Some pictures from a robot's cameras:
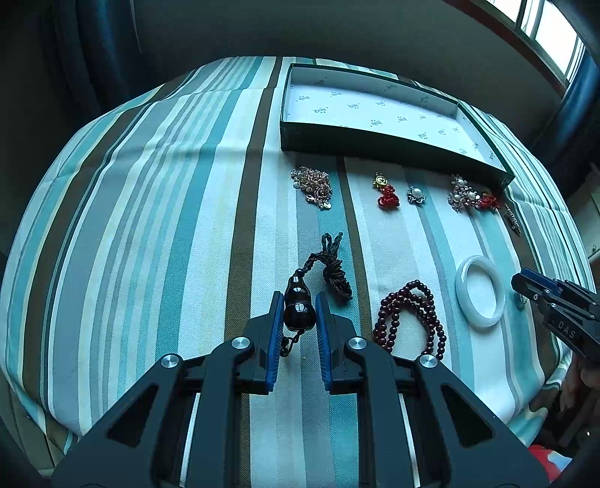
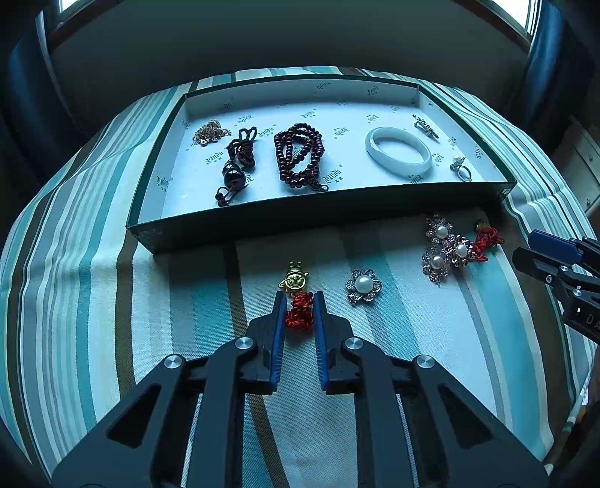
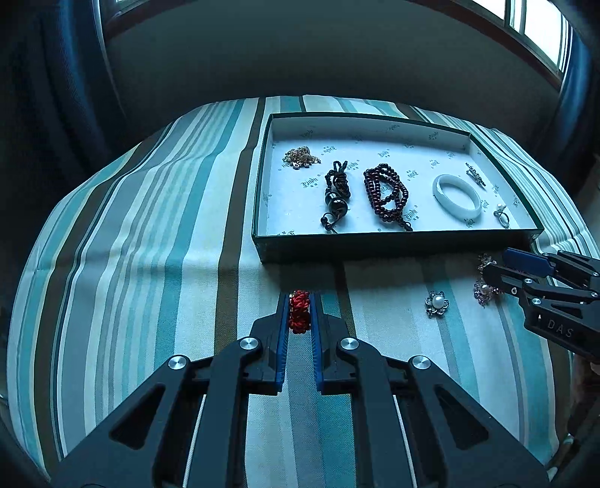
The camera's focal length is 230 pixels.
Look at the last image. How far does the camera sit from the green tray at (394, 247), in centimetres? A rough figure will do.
17 cm
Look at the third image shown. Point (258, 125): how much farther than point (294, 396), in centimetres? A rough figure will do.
24 cm
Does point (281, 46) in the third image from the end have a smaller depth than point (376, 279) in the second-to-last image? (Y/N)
N
